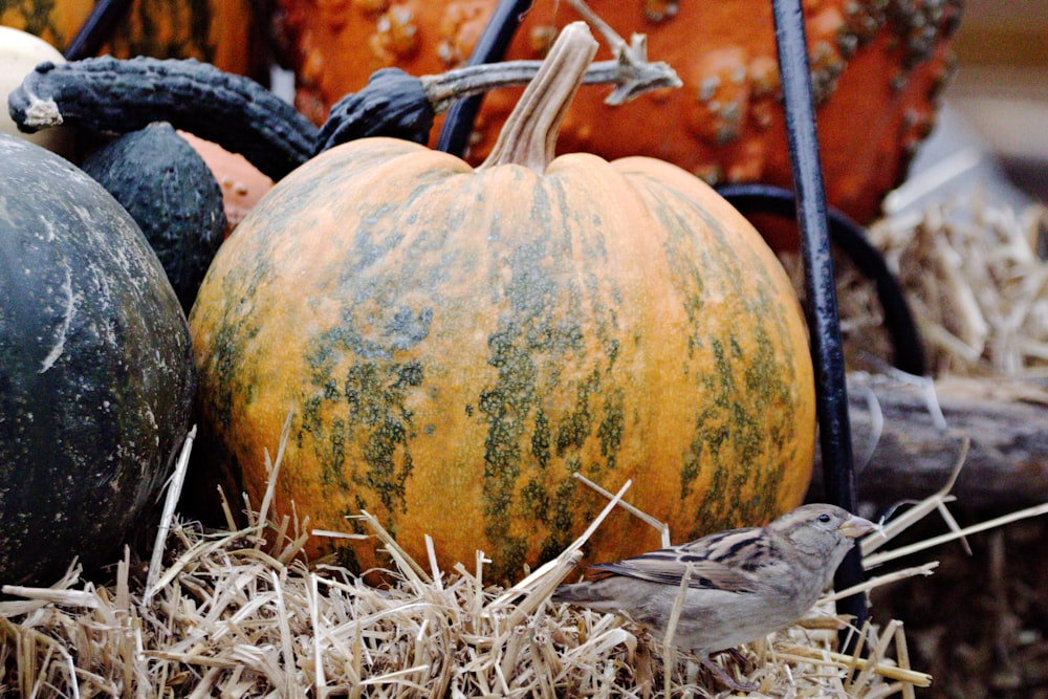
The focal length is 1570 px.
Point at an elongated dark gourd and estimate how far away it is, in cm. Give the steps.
Pixel: (169, 103)
Edges: (22, 82), (315, 130)
Size in the image = √((315 − 22)² + (130 − 82)²) = 297 px
True size ≈ 15.3 cm
Depth = focal length × true size ÷ size in the image = 1570 × 15.3 ÷ 297 = 80.9 cm
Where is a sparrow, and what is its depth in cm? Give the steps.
Pixel: (725, 580)
Edges: (552, 598), (873, 529)
Size in the image = √((873 − 552)² + (598 − 529)²) = 328 px
True size ≈ 13.1 cm
Depth = focal length × true size ÷ size in the image = 1570 × 13.1 ÷ 328 = 62.7 cm
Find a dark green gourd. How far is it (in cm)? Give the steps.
Pixel: (167, 200)
Edges: (129, 133), (202, 280)
Size in the image = √((202 − 129)² + (280 − 133)²) = 164 px
True size ≈ 8.1 cm
Depth = focal length × true size ÷ size in the image = 1570 × 8.1 ÷ 164 = 77.5 cm
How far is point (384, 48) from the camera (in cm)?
97.4
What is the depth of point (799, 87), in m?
0.783
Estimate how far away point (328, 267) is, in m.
0.704
